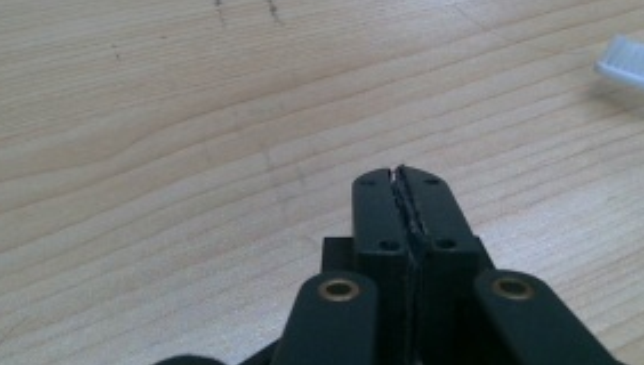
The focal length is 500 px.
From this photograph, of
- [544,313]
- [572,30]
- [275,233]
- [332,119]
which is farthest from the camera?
[572,30]

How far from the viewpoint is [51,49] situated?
7.48 inches

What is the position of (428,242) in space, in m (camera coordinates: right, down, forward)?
(0.017, 0.010, 0.079)

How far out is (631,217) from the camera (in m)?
0.157

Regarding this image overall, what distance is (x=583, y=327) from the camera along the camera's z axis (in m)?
0.062

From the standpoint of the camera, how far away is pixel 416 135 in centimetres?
17.2

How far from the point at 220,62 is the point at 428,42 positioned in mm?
81

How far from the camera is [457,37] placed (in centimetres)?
19.5

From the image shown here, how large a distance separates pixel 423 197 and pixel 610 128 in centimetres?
12.0

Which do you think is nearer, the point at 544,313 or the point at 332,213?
the point at 544,313

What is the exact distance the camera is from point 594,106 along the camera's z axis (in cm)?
17.9

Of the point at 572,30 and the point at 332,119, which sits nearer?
the point at 332,119

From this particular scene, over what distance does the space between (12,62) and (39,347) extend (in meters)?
0.109

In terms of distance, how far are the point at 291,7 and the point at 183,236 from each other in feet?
0.343

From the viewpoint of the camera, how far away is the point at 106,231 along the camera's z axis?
0.154 metres

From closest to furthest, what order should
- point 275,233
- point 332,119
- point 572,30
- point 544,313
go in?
1. point 544,313
2. point 275,233
3. point 332,119
4. point 572,30

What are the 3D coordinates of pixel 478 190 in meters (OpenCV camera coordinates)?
(0.052, 0.003, 0.161)

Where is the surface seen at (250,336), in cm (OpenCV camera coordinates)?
(-2.0, 4.3, 13.8)

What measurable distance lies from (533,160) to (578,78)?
0.045m

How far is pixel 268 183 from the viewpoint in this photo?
16.2 centimetres

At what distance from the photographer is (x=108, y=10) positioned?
0.657ft

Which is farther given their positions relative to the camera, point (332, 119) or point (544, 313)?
point (332, 119)

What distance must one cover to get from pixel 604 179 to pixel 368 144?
8.1 centimetres
